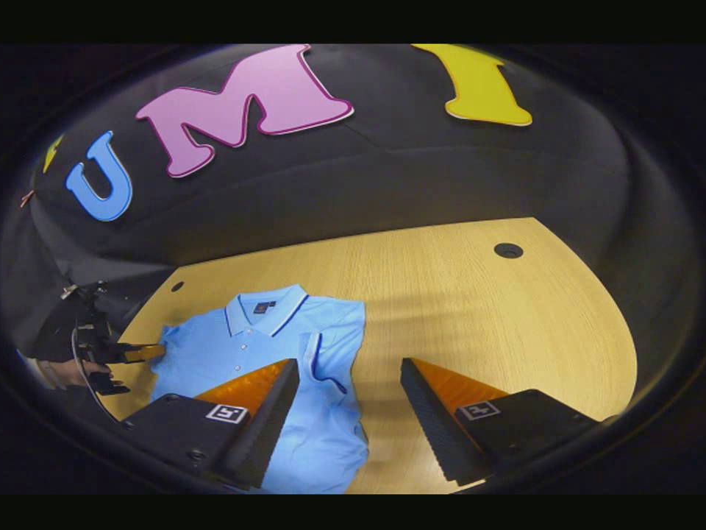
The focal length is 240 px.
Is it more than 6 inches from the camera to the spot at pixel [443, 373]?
no
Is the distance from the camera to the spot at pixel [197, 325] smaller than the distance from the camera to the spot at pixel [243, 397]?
no
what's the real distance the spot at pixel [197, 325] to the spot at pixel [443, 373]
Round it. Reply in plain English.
distance from the spot at pixel [197, 325] to the spot at pixel [443, 373] is roughly 19 inches
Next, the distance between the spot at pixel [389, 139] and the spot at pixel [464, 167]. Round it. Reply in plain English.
The 3D distance between the spot at pixel [389, 139] and the spot at pixel [464, 167] comes to 6 inches.
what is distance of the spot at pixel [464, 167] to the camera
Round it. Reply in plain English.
Relative to the camera, the spot at pixel [464, 167] sits at a depth of 15 inches.
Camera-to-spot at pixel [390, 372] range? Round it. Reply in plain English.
Measured from the camera, the spot at pixel [390, 372] is 11 inches away.
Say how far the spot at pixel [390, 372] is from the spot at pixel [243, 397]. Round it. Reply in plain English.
The spot at pixel [390, 372] and the spot at pixel [243, 397] are 9 inches apart.
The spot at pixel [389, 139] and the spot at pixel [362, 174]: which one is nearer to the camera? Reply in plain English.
Between the spot at pixel [389, 139] and the spot at pixel [362, 174], the one that comes first in depth is the spot at pixel [389, 139].
